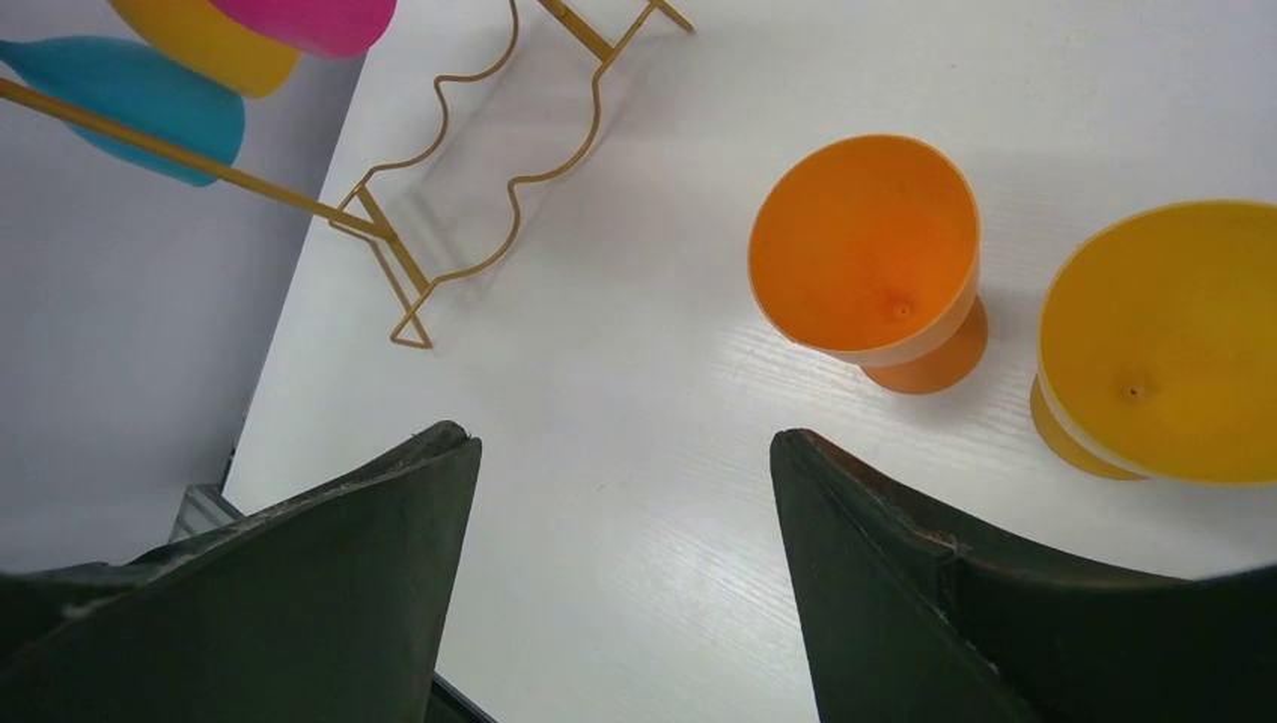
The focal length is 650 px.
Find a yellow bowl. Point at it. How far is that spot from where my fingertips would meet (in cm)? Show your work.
Where the fingertips would meet: pixel (622, 438), depth ≈ 14.9 cm
Yellow bowl: pixel (1167, 285), depth ≈ 21.4 cm
Ahead = object depth - fingertip depth = 21.4 - 14.9 = 6.5 cm
Right of the fingertips ≈ 18.1 cm
Down from the fingertips ≈ -4.3 cm
Distance = √(ahead² + right² + down²) = √(6.5² + 18.1² + (-4.3)²) = 19.7 cm
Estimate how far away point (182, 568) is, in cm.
6.4
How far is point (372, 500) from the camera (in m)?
0.095
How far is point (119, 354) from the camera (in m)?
0.634
